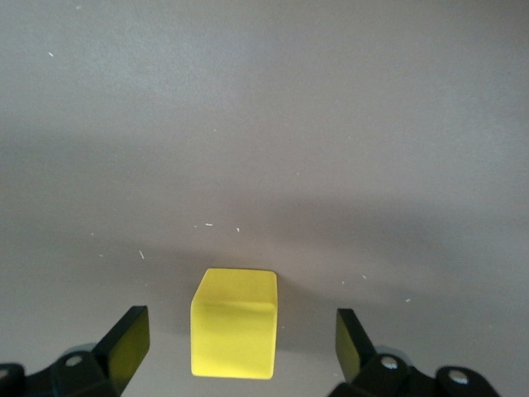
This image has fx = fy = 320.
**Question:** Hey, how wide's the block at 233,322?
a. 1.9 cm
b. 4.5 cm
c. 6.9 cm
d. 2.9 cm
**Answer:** b

